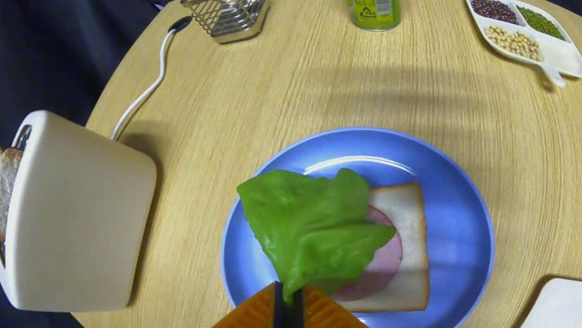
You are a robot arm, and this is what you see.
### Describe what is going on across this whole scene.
A gripper with orange fingers is holding a green lettuce leaf over a slice of bread topped with a pink round slice, as if a sandwich is being made. The bread sits on a blue dish on a light wooden surface. Around it are a white appliance with a cord, a metal basket, a green can and a divided dish of beans.

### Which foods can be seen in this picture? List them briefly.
Lettuce, bread, a pink ham-like slice, beans

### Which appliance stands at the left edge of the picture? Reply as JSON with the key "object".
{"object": "toaster"}

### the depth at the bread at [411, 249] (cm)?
16.8 centimeters

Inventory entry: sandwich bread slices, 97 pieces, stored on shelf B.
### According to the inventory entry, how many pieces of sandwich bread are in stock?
97 pieces

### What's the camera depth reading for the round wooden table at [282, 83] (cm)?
29.0 centimeters

